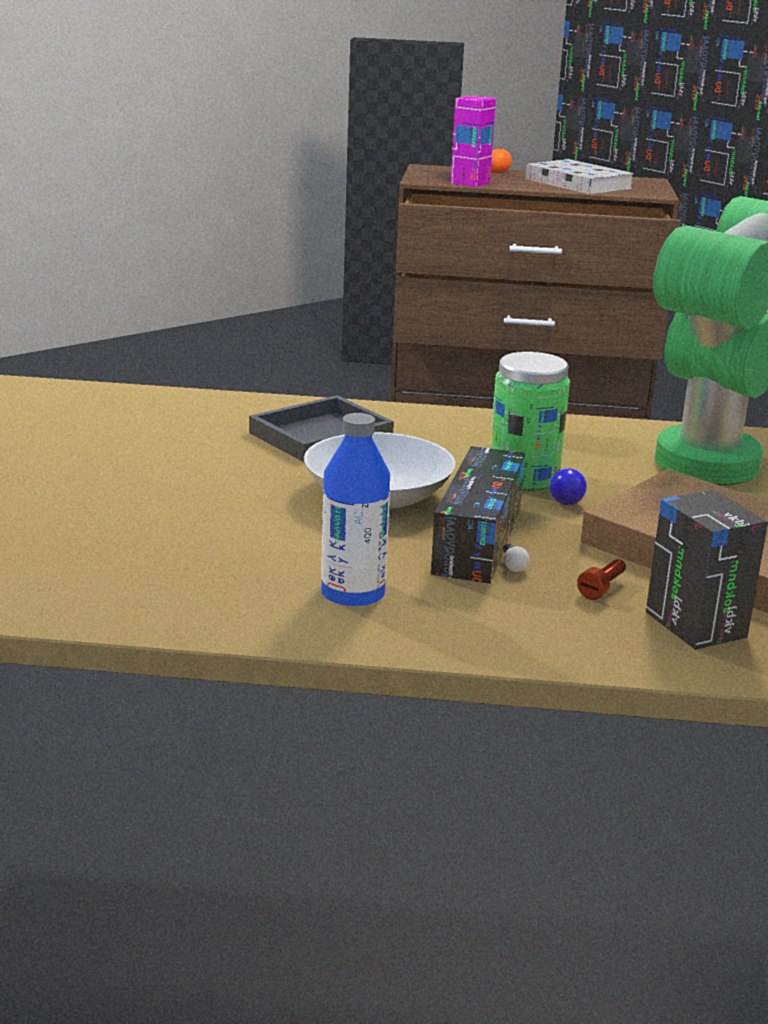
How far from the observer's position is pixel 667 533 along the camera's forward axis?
1.24 meters

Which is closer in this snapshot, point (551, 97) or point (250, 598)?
point (250, 598)

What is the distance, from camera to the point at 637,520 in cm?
139.9

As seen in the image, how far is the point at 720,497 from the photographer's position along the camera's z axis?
1247 millimetres

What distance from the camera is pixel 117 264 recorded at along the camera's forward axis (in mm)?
4552

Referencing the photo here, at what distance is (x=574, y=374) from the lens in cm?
316.3

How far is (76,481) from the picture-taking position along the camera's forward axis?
1.53 m

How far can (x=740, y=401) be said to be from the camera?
1579 mm

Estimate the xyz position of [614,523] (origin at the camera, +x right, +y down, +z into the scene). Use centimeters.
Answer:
(24.5, 1.2, 139.3)

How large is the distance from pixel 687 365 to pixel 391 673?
624mm

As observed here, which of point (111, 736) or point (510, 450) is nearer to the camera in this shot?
point (510, 450)

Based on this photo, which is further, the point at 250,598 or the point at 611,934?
the point at 611,934

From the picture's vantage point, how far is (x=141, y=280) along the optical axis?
4635 millimetres

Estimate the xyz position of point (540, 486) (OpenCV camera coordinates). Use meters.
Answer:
(0.185, -0.030, 1.547)

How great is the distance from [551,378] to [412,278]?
4.942 feet

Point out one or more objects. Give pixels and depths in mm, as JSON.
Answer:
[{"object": "bottle", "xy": [355, 517], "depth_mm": 1239}, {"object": "box", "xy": [705, 568], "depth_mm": 1194}]

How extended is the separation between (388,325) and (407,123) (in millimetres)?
665

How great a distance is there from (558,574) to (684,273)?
393mm
